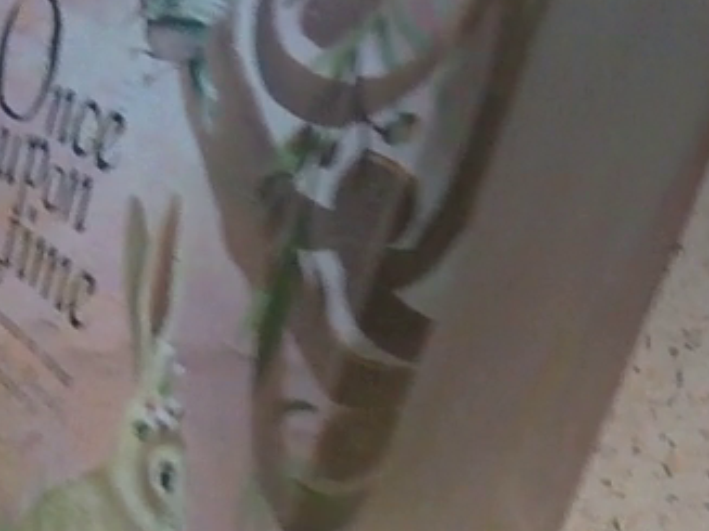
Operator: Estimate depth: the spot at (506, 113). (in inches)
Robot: From the lens, the spot at (506, 113) is about 5 inches away.
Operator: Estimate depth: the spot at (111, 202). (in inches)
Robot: From the lens, the spot at (111, 202) is about 6 inches away.
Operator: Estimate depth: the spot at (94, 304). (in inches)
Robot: From the lens, the spot at (94, 304) is about 6 inches away.
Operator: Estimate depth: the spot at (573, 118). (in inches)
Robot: From the lens, the spot at (573, 118) is about 5 inches away.
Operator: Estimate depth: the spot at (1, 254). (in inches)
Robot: From the lens, the spot at (1, 254) is about 7 inches away.
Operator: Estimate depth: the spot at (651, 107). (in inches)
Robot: From the lens, the spot at (651, 107) is about 6 inches away.
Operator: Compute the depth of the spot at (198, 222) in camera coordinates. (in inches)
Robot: From where the picture was taken, the spot at (198, 222) is about 5 inches away.
